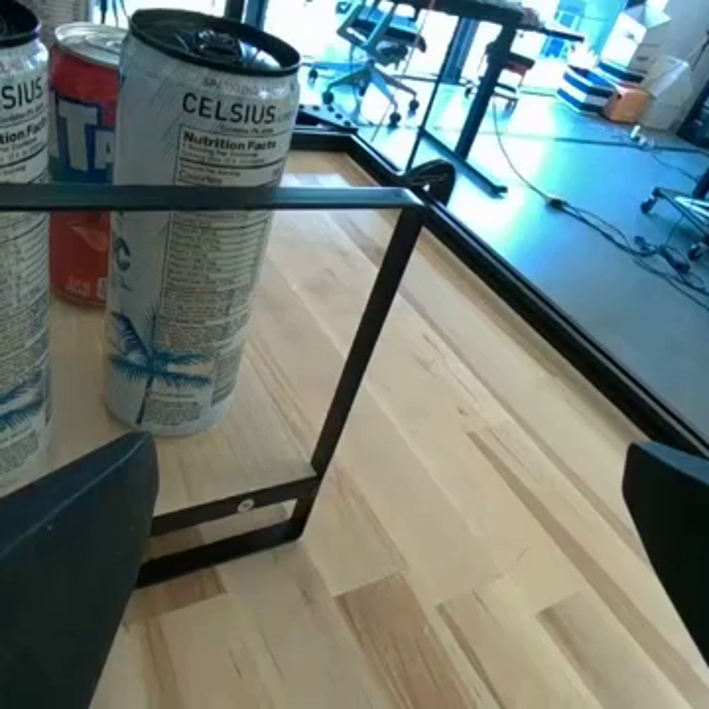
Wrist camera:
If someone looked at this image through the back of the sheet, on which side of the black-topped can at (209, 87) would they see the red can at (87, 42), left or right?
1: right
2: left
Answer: 1
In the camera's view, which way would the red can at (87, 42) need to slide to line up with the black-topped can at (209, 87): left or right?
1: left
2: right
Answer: 2
